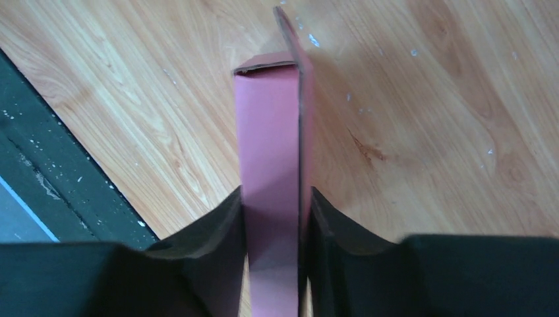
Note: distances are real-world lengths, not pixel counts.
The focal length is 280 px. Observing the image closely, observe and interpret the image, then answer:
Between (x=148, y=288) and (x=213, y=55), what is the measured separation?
16.1cm

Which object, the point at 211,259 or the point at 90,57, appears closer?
the point at 211,259

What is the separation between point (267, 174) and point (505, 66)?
131mm

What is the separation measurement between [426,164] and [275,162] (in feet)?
0.367

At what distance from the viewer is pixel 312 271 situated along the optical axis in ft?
0.374

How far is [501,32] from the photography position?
0.133 meters

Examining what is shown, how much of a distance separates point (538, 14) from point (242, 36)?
14.6cm

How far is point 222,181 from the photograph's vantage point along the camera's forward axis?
0.709 ft

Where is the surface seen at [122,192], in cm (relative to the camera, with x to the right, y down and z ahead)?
(-13.9, 3.2, 25.3)

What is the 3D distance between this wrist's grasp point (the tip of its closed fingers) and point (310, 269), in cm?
4.6

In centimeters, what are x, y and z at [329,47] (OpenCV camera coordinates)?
(3.0, -6.1, 15.9)

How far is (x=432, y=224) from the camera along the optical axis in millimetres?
179

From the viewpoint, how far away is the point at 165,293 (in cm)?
5.1

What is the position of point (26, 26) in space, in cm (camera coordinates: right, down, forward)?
(-19.4, -10.1, 21.7)

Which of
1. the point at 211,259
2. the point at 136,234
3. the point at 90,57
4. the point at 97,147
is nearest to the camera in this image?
the point at 211,259

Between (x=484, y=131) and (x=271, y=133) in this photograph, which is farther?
(x=484, y=131)

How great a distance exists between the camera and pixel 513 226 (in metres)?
0.164

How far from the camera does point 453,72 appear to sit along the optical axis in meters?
0.145

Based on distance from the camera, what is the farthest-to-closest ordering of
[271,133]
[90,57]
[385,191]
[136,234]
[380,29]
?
[136,234] → [90,57] → [385,191] → [380,29] → [271,133]

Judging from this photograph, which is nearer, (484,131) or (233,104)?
(484,131)

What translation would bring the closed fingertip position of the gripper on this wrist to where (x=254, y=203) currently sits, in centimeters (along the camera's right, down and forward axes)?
(-0.2, -0.1, -4.4)

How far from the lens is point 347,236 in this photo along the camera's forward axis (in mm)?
79

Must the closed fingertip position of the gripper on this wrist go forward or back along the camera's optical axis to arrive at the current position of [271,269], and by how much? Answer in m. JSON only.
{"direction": "back", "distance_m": 0.034}

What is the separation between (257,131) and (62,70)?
216 mm

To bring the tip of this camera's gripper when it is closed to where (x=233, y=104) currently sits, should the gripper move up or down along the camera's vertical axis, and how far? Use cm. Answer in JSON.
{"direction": "up", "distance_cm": 5.3}

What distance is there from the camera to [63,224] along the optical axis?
288 millimetres

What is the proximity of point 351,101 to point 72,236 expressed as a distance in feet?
1.007
